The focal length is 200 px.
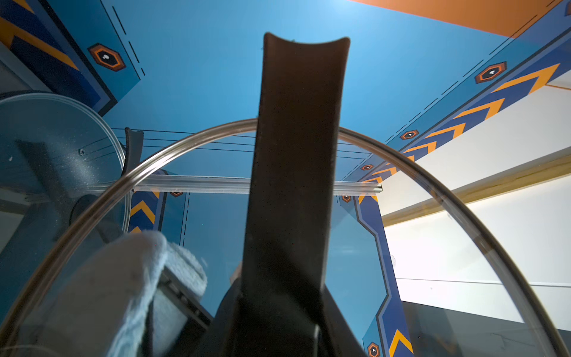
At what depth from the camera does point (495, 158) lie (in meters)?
1.305

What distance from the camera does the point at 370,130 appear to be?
0.529 metres

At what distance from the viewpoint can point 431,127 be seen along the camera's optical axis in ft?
1.744

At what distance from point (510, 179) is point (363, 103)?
1.535 m

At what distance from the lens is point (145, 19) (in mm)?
272

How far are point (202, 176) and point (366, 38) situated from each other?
62.8 cm

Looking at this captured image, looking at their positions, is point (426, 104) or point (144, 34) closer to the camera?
point (144, 34)

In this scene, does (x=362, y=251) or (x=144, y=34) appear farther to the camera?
(x=362, y=251)

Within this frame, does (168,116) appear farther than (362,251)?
No

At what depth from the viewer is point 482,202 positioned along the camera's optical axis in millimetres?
1401

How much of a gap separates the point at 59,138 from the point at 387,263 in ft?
3.226

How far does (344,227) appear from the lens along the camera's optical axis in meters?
0.810

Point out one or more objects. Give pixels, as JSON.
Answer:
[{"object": "cloth", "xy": [123, 278]}]

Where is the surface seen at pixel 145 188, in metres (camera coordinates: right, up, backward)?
(-0.468, -0.042, -0.701)

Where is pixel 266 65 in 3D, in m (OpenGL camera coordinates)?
(-0.005, 0.038, -0.073)

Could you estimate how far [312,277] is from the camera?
0.233 ft

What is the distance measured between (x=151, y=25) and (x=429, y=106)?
1.832 feet

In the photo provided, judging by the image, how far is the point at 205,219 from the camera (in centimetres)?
71.2
